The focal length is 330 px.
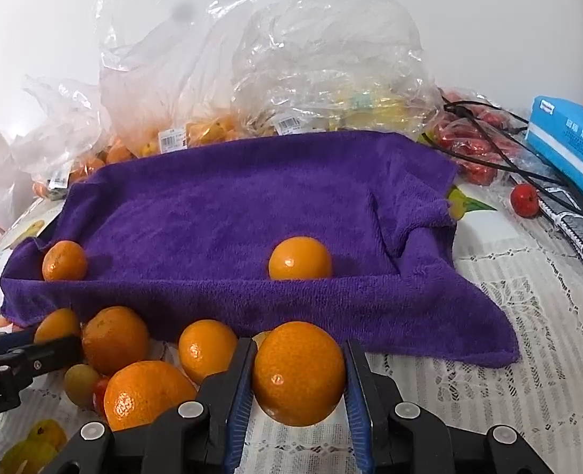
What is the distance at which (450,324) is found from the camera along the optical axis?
0.14m

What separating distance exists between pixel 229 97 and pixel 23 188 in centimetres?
47.1

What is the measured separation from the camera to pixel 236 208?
276 mm

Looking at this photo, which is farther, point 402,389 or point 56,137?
point 56,137

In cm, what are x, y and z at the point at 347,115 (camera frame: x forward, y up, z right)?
(29.1, 11.4, 5.1)

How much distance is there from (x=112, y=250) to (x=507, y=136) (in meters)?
0.40

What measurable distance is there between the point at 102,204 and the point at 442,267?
331 millimetres

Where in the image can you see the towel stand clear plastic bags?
(240, 57)

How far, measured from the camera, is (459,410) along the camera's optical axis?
117 millimetres

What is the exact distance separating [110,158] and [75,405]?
0.38 metres

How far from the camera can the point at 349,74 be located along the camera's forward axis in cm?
27.1

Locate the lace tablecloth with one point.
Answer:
(533, 382)

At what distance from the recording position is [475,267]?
0.610 ft

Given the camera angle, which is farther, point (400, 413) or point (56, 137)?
point (56, 137)

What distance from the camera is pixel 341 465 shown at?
0.11 metres

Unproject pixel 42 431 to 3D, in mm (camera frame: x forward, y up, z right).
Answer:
(125, -109, -148)

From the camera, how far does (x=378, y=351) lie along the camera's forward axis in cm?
14.9

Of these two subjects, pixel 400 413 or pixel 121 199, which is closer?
pixel 400 413

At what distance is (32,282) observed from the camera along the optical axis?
18.7 cm

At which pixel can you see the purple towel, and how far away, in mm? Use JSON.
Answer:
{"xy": [251, 217], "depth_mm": 260}
